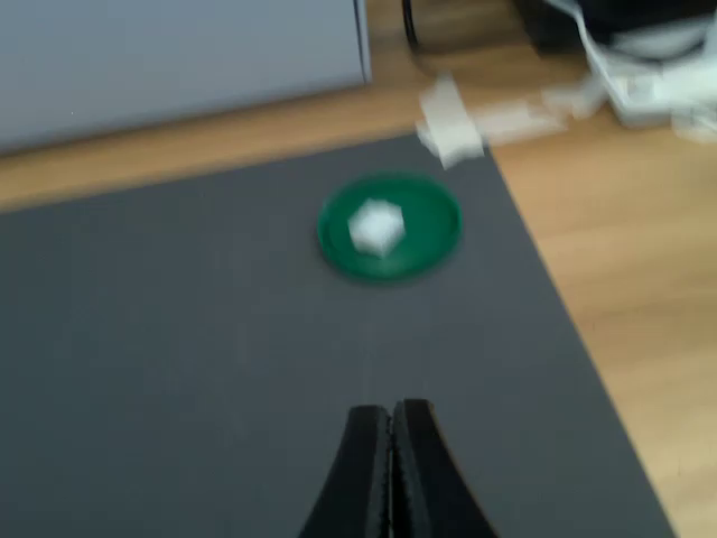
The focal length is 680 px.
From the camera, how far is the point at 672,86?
1.599ft

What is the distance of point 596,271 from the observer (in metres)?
0.397

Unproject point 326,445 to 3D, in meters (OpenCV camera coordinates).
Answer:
(-0.017, 0.090, 0.349)

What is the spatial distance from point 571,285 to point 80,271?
12.34 inches

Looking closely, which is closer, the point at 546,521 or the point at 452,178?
the point at 546,521

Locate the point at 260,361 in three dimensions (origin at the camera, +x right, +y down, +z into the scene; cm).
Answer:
(-5.7, 5.2, 38.9)

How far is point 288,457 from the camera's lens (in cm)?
34.7

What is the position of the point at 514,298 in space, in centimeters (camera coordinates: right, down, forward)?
(8.9, 1.6, 39.4)

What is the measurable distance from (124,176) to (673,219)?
37.9cm

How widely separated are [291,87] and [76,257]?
8.12 inches

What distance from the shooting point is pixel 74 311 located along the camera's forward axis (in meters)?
0.432

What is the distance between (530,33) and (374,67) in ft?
0.420

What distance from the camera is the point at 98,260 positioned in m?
0.459

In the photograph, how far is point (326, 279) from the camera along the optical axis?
42.2 centimetres

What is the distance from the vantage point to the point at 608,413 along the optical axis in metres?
0.340

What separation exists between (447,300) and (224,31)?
26.1 centimetres

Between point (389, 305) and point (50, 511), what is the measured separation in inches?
8.16

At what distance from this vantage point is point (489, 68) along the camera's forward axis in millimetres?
541

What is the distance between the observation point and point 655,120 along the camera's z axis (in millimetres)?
478

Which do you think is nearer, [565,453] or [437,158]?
[565,453]
